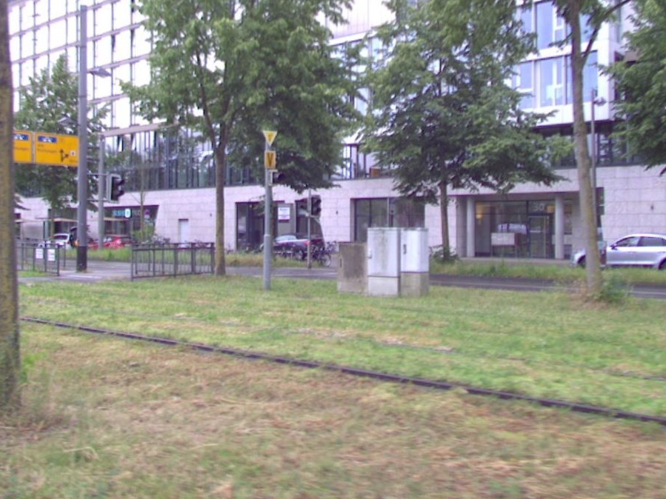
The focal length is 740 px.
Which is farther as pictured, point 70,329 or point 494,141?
point 494,141

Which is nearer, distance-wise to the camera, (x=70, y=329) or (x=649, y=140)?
(x=70, y=329)

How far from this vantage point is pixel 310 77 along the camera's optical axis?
18.0 m

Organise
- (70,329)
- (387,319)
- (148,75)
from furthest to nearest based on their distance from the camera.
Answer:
(148,75) > (387,319) > (70,329)

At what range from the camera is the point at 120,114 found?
64781mm

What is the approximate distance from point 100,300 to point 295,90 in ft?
22.7

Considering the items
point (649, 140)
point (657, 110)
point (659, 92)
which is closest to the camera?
point (659, 92)

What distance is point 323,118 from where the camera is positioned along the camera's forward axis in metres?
17.9

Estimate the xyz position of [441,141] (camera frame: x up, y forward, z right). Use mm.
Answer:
(4019, 28084, 4109)

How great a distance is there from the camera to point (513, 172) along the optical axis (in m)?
27.6

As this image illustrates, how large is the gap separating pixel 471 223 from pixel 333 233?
986 centimetres

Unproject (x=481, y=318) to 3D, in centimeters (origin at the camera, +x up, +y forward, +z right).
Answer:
(-103, 1158, 228)

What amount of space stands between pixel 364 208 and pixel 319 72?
3093cm

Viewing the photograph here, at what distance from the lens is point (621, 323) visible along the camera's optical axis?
11.5 metres

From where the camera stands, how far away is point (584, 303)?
13442mm

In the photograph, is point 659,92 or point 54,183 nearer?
point 659,92

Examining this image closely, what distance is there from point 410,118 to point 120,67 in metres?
43.8

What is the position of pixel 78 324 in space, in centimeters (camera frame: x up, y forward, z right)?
(-105, 1052, -367)

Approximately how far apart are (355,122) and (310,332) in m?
11.2

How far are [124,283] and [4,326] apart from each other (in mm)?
9169

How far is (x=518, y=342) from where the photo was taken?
8.83 metres

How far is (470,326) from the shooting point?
1027 centimetres

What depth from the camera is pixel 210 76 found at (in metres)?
19.0
